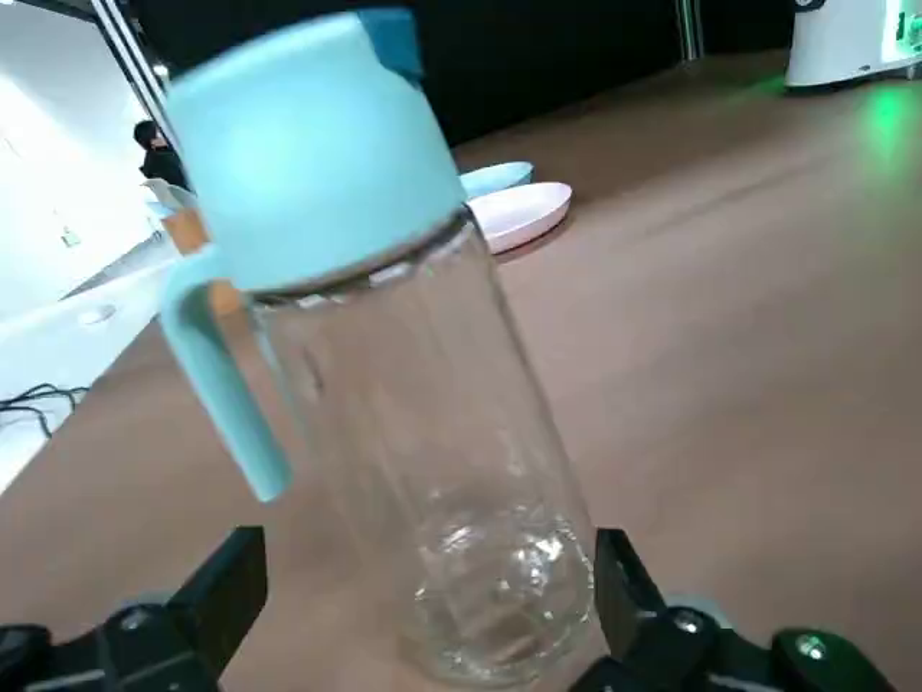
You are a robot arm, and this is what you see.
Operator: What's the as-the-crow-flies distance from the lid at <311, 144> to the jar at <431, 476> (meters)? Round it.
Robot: 0.09
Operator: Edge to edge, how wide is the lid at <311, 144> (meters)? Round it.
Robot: 0.06
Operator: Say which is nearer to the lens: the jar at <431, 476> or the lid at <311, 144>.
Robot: lid
